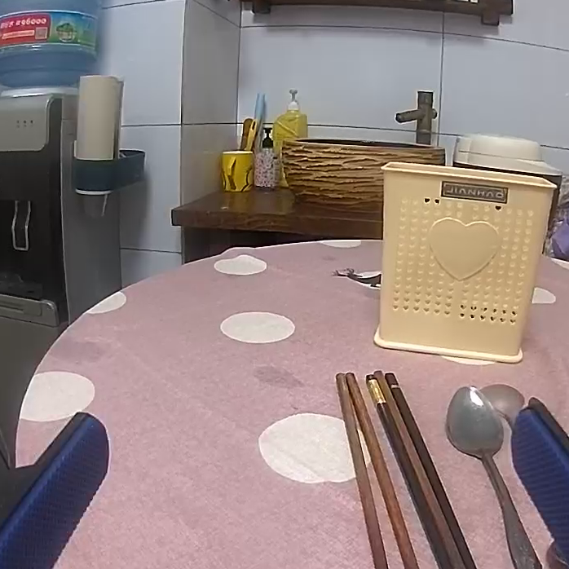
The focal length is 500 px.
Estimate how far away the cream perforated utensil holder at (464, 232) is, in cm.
41.9
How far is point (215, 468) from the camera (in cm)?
27.0
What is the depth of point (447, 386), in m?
0.37
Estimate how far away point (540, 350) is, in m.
0.43
